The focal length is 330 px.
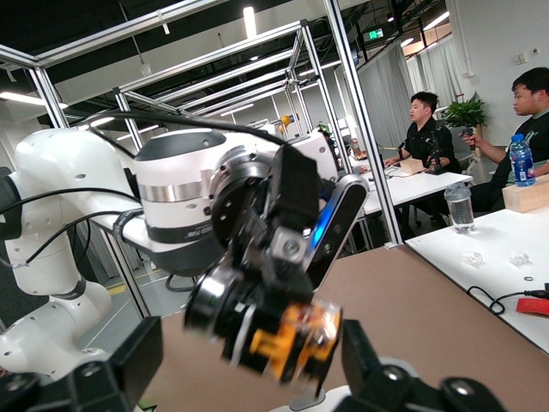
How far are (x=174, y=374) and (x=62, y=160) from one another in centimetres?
84.6

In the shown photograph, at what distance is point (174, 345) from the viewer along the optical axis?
122.4 centimetres

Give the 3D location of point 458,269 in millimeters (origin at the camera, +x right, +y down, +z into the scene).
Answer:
(605, 205, 1097)

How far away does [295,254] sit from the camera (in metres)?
0.19

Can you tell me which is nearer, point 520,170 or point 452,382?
point 452,382

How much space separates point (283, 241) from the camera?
0.633 feet

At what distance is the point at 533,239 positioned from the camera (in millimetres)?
1122

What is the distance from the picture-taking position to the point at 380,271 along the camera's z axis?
49.86 inches

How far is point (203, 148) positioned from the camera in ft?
1.00

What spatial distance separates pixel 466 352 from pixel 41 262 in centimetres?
90.8

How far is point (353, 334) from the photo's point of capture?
13.4 centimetres

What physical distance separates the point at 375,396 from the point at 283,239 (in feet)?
0.35

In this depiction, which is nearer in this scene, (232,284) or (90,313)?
(232,284)

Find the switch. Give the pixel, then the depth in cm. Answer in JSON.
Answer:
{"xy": [296, 340], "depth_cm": 17.3}

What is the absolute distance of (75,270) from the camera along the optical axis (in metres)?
0.69

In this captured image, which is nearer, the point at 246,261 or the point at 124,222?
the point at 246,261

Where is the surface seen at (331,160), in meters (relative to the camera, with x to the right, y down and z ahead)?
(0.050, -0.042, 0.301)

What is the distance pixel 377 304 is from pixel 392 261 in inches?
12.02
